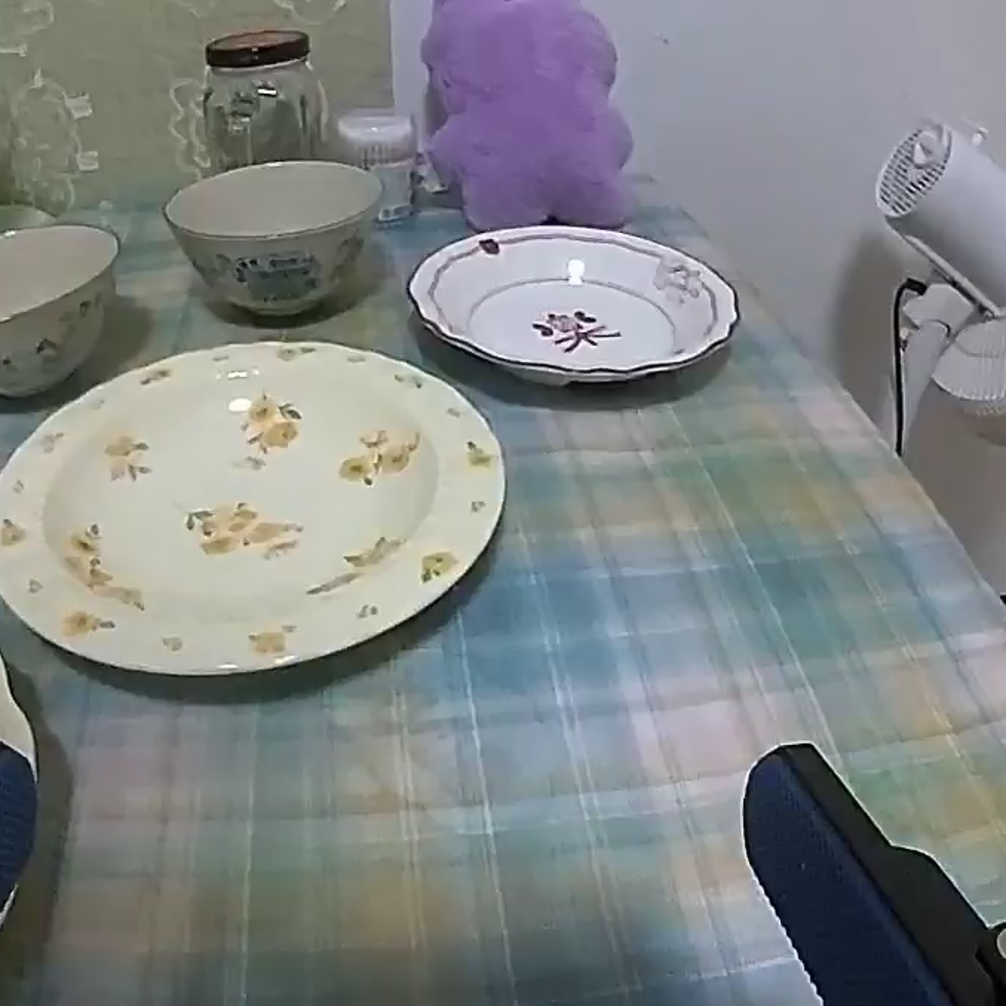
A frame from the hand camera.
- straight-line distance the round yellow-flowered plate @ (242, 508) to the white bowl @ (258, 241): 15.7 centimeters
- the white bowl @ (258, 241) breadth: 10.0 centimeters
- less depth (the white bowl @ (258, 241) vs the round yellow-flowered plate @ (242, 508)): the round yellow-flowered plate
